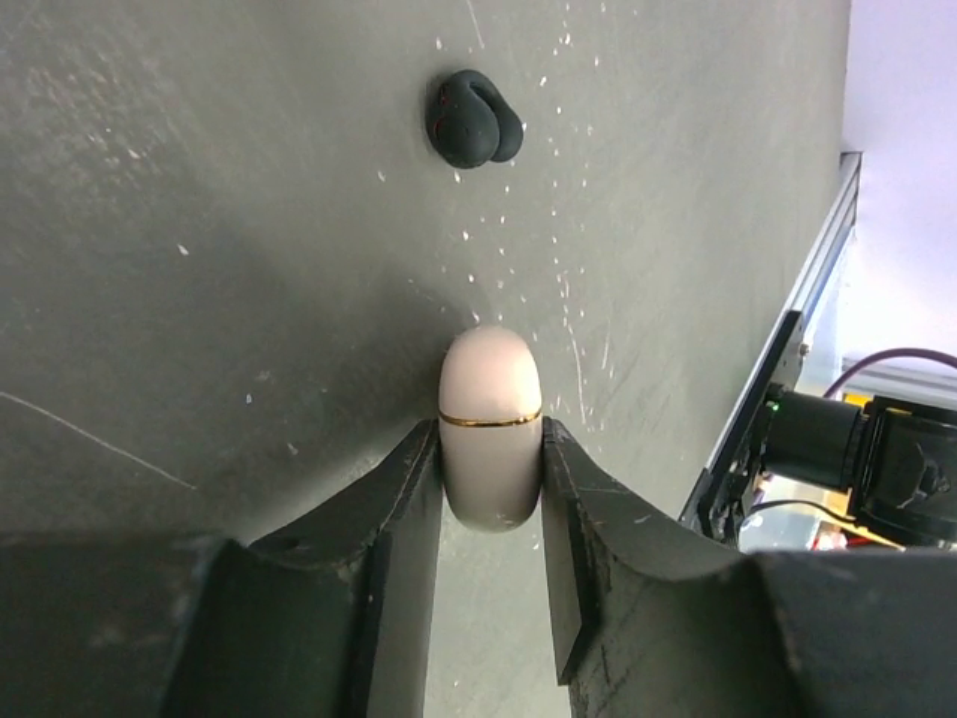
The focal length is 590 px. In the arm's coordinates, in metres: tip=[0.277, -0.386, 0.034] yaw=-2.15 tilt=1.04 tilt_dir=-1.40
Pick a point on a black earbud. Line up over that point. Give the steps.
Black earbud: pixel (473, 127)
Where the gripper would land: (434, 418)
Offset right in the image: about -0.001 m
Offset up in the image: about 0.073 m
Image right, in the arm's axes = (cos(yaw), sin(yaw)) = (cos(-2.15), sin(-2.15)) = (-0.547, -0.837)
Image up, in the arm's axes = (-sin(yaw), cos(yaw)) = (0.837, -0.547)
Move = offset right * image right + offset up * image up = -0.001 * (-0.547, -0.837) + 0.073 * (0.837, -0.547) = (0.062, -0.039) m
Target = tip + move = (0.277, -0.386) + (0.062, -0.039) = (0.339, -0.425) m
Length of the move = sqrt(0.062^2 + (-0.039)^2) = 0.073 m
Lined up already (within 0.02 m)? 0.073 >= 0.02, so no
